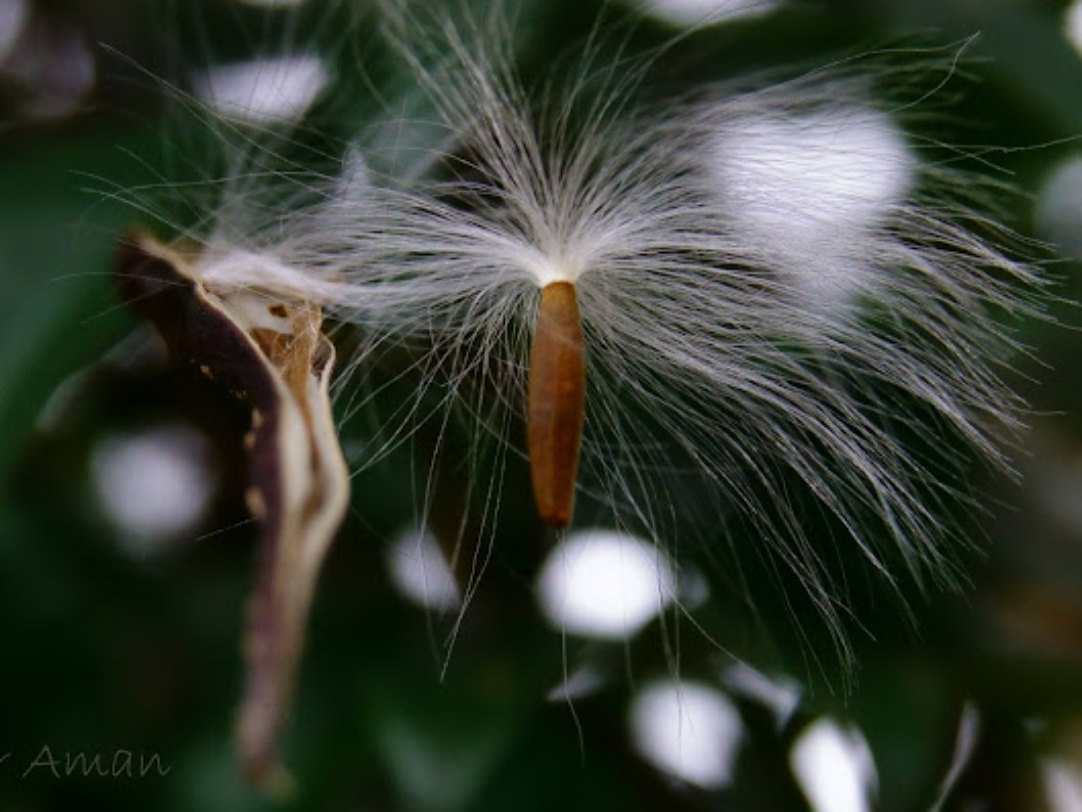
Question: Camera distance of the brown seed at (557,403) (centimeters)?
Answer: 10.3 cm

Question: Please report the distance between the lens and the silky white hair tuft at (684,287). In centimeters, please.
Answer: 13.1 cm

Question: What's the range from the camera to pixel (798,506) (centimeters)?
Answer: 13.1 cm

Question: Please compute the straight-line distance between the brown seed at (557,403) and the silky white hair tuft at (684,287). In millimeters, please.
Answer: 31 mm

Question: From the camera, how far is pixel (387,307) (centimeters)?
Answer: 13.0 cm

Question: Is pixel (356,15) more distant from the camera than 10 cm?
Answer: yep

